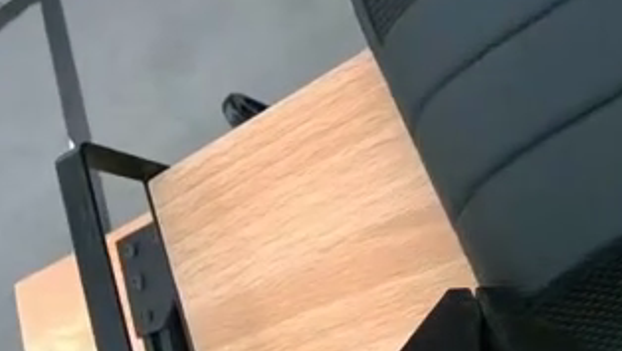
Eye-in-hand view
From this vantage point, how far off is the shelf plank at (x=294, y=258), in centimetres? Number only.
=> 34.9
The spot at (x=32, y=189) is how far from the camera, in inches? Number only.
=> 68.1
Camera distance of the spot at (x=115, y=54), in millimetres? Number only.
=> 1662
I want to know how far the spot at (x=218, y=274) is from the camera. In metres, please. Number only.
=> 0.367
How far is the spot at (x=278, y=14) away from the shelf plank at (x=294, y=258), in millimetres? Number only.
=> 1160
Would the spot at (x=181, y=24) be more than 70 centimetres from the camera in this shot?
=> Yep
